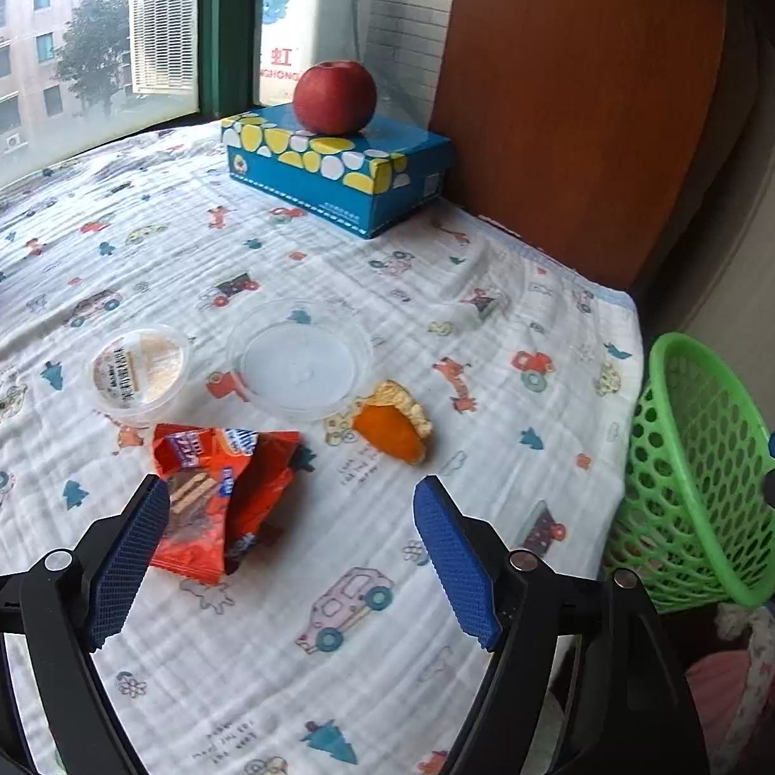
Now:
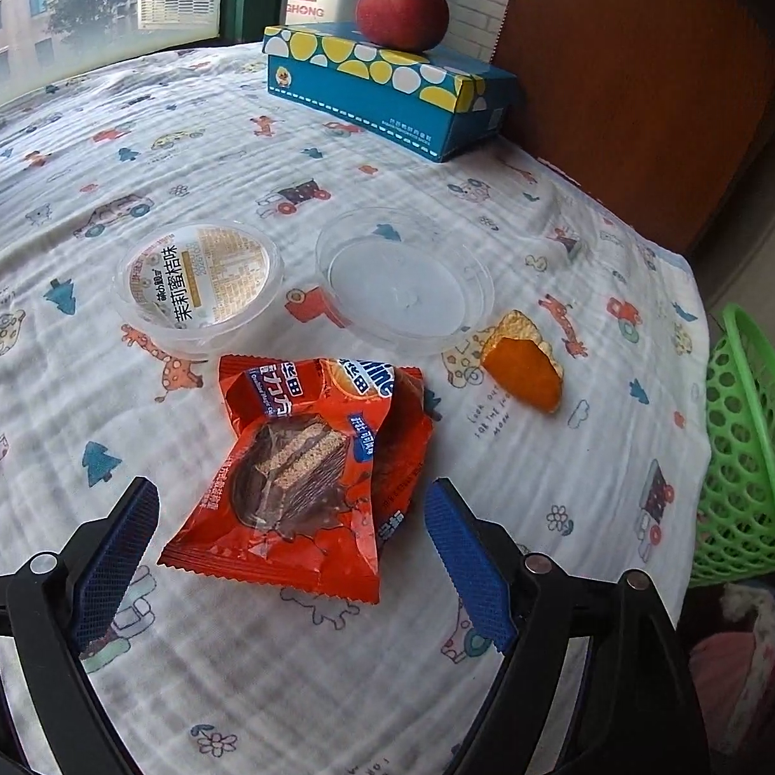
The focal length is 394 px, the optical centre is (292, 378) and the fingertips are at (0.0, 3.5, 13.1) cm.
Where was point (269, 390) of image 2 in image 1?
[182, 448]
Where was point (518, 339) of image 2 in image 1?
[381, 405]
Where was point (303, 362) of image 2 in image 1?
[205, 430]
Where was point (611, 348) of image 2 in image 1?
[507, 400]
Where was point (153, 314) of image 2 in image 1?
[107, 397]
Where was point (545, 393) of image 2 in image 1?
[406, 448]
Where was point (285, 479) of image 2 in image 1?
[178, 507]
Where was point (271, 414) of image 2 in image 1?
[184, 465]
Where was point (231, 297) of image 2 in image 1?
[158, 385]
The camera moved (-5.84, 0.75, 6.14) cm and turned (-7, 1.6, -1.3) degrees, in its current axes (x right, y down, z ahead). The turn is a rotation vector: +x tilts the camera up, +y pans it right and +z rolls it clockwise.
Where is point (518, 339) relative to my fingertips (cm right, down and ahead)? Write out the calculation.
In image 1: (381, 405)
Lens distortion: too large to triangulate
Estimated depth: about 15.7 cm
Right of the camera: about 10.3 cm
Down from the camera: about -1.8 cm
From the fingertips = (right, down, depth) - fingertips = (10.3, -1.8, 15.7) - (0.0, 3.5, 13.1) = (10.3, -5.3, 2.6) cm
Between the fingers? no
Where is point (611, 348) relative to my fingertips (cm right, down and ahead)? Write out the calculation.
In image 1: (507, 400)
Lens distortion: too large to triangulate
Estimated depth: about 18.6 cm
Right of the camera: about 20.1 cm
Down from the camera: about -1.9 cm
From the fingertips = (right, down, depth) - fingertips = (20.1, -1.9, 18.6) - (0.0, 3.5, 13.1) = (20.1, -5.4, 5.5) cm
Between the fingers? no
